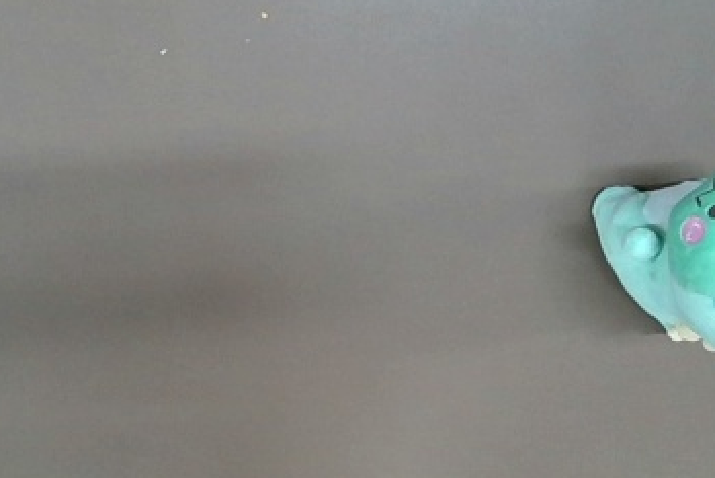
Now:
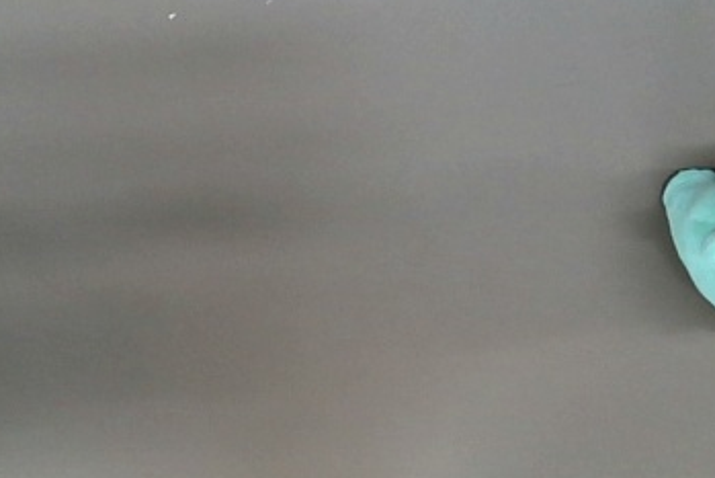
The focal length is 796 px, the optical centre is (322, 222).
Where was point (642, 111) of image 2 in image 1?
[570, 135]
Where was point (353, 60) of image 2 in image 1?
[320, 90]
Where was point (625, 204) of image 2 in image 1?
[561, 218]
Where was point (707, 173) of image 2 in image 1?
[628, 188]
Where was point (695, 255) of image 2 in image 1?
[619, 255]
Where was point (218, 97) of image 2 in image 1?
[202, 122]
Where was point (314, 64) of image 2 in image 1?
[286, 94]
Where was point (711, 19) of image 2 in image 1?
[624, 56]
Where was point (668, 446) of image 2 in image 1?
[611, 445]
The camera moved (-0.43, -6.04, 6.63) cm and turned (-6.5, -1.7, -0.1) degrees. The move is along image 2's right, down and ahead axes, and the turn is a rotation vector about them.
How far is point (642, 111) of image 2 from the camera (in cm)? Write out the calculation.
In image 1: (570, 135)
Lens distortion: small
With the camera's turn undone = (570, 135) rotated by (6.5, 1.7, 0.1) degrees = (601, 41)
Shift in y = 41 - 111 = -70 px
Pixels from centre = 41 - 222 = -181 px
Depth = (focal length * move down - pixels from centre * move ahead) / shift = (796 * (-6.04) - (-181) * 6.63) / (-70) = (-4807.84 - (-1200.03)) / (-70) = -3607.81 / (-70) = 51.5 cm
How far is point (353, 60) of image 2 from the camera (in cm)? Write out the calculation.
In image 1: (320, 90)
Lens distortion: small
With the camera's turn undone = (320, 90) rotated by (6.5, 1.7, 0.1) degrees = (344, -5)
Shift in y = -5 - 60 = -65 px
Pixels from centre = -5 - 222 = -227 px
Depth = (focal length * move down - pixels from centre * move ahead) / shift = (796 * (-6.04) - (-227) * 6.63) / (-65) = (-4807.84 - (-1505.01)) / (-65) = -3302.83 / (-65) = 50.8 cm
